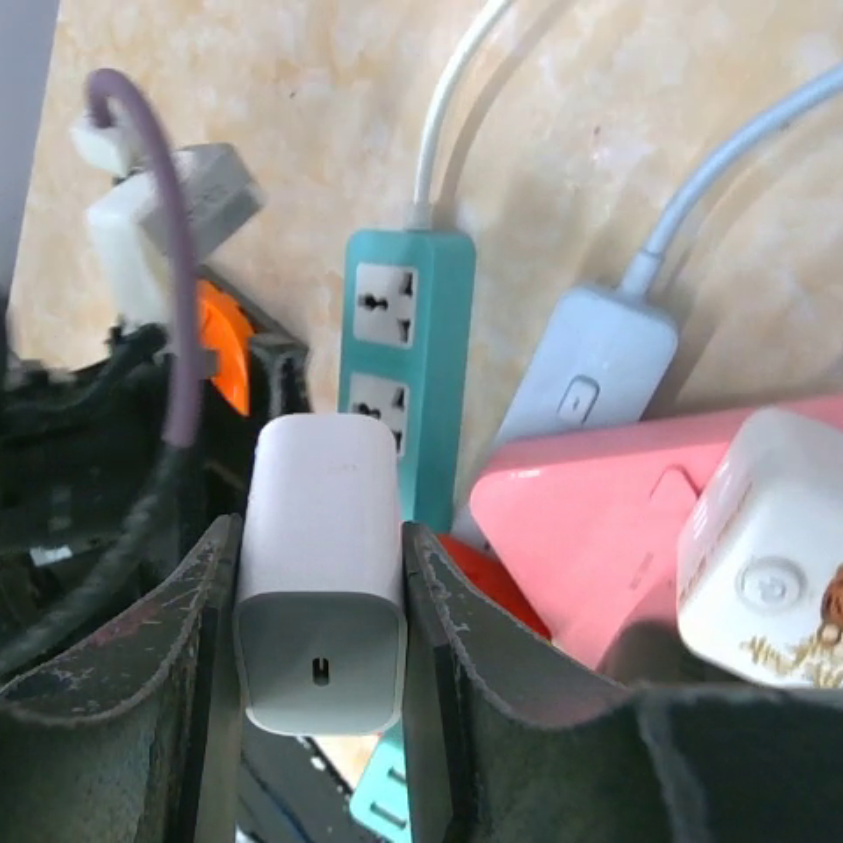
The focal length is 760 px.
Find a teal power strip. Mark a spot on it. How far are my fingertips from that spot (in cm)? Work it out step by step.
Where the fingertips would meet: pixel (329, 531), depth ≈ 14.9 cm
Teal power strip: pixel (408, 267), depth ≈ 31.9 cm
Forward = object depth - fingertip depth = 31.9 - 14.9 = 17.0 cm
Right of the fingertips ≈ 2.8 cm
Down from the fingertips ≈ -8.7 cm
Total distance = √(forward² + right² + down²) = √(17.0² + 2.8² + (-8.7)²) = 19.3 cm
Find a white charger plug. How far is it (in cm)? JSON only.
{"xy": [320, 619], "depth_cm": 11.3}
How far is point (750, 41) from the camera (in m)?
0.248
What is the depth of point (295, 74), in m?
0.383
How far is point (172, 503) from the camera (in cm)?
25.2
